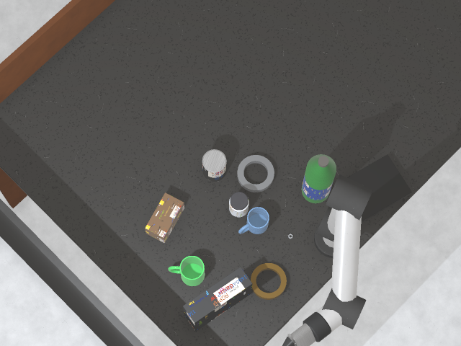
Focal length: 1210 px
### Tell me the distance from the viewpoint to the spot at pixel (421, 202).
Roughly 4.71 metres

### Could you estimate how far the can at (214, 165) is from the camera?
Roughly 3.67 metres

### At what distance from the camera does the spot at pixel (240, 177) appear?
Roughly 3.75 metres

### Please identify which of the mug at (256, 221) and the spot at pixel (452, 163) is nearest the camera.
The mug at (256, 221)

### How far off is the spot at pixel (433, 256) from whoever took this picture?
Roughly 4.65 metres

### Compute the norm of the vector from the mug at (256, 221) to the spot at pixel (240, 177).
Roughly 0.15 metres

### How far into the scene is the box at (217, 298), counting from the camera?
Roughly 3.51 metres

